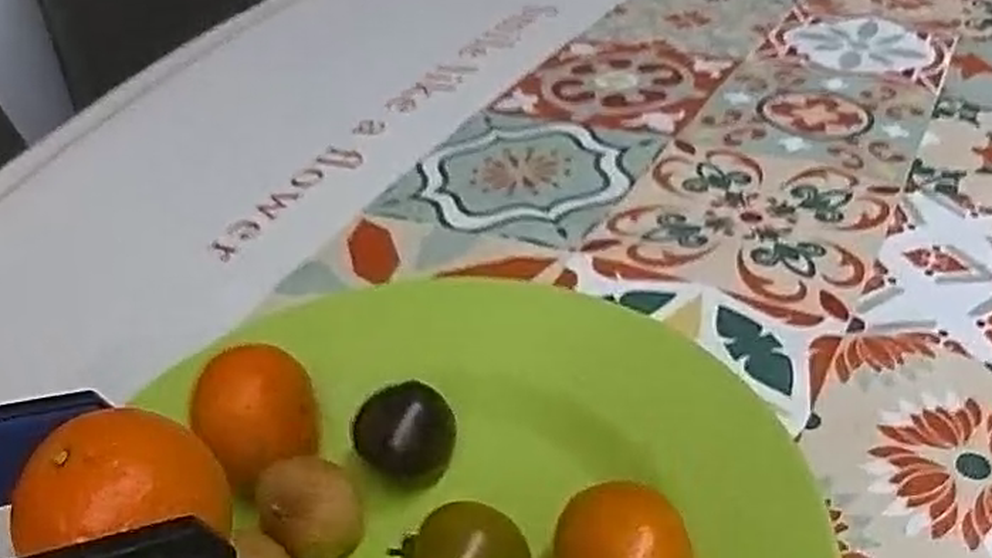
Prompt: How much distance separates the camera from the brown fruit seen at (307, 501)?
Response: About 20.2 cm.

Prompt: Width of the brown fruit seen at (307, 501) greater than 7 cm? Return a boolean.
Response: false

